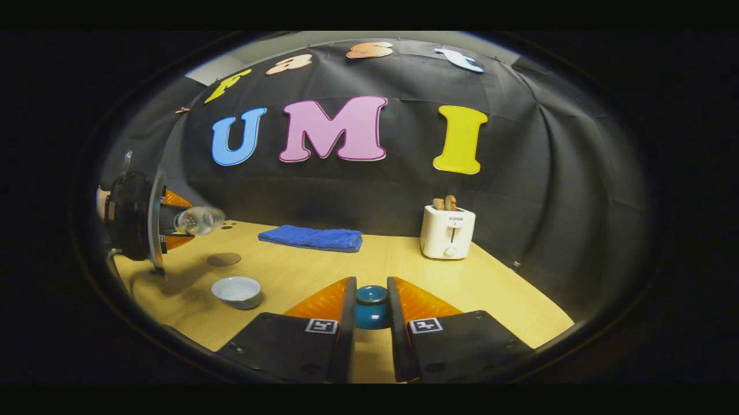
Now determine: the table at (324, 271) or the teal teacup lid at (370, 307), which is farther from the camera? The more distant is the table.
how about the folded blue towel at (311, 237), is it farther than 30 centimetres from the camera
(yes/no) yes
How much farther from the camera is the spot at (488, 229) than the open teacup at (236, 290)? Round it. The spot at (488, 229) sits 38 centimetres further back.
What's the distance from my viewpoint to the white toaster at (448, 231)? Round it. I'd estimate 40 centimetres.
